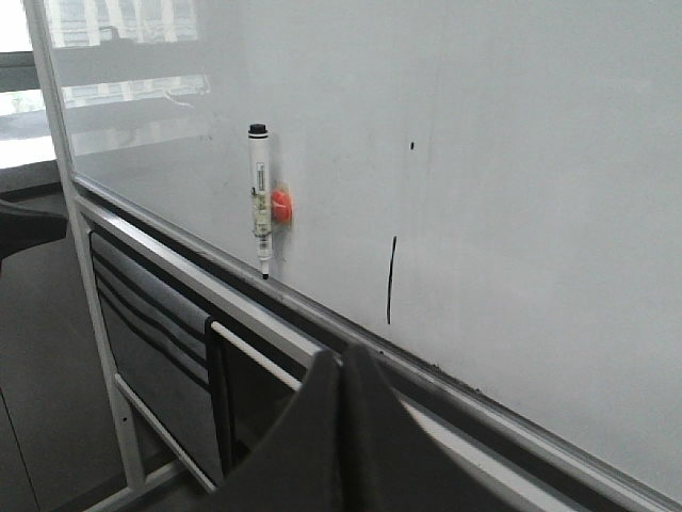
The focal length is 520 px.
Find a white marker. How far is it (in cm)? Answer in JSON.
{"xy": [257, 130], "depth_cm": 40.3}
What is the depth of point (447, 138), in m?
0.30
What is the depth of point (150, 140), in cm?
60.8
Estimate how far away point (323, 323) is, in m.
0.44
